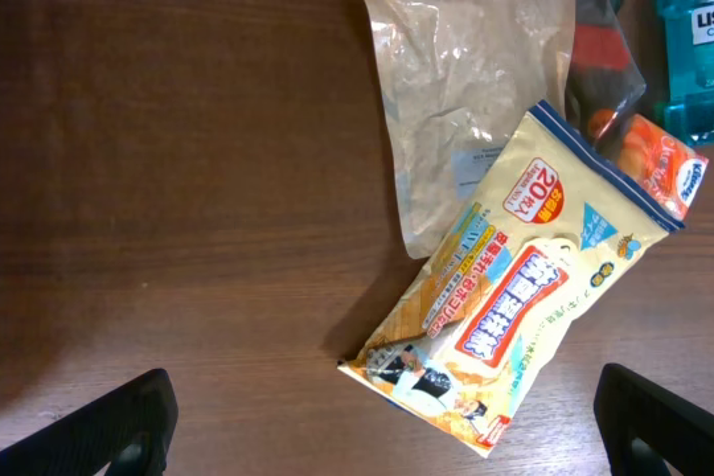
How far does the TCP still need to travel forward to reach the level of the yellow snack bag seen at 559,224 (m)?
0.180 m

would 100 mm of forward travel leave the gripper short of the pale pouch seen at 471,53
yes

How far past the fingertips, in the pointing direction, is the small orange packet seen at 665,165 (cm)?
23.3 cm

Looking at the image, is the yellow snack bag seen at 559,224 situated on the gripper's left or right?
right

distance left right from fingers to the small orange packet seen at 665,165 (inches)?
right by 8.0 in

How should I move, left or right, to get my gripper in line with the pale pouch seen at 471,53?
right

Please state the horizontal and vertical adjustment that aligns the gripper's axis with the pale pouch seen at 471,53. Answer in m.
right by 0.056 m and up by 0.058 m

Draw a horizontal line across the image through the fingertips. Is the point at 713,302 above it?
yes

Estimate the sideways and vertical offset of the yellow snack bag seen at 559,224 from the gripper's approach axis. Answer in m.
right by 0.110 m and down by 0.040 m

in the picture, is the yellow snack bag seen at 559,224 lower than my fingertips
no

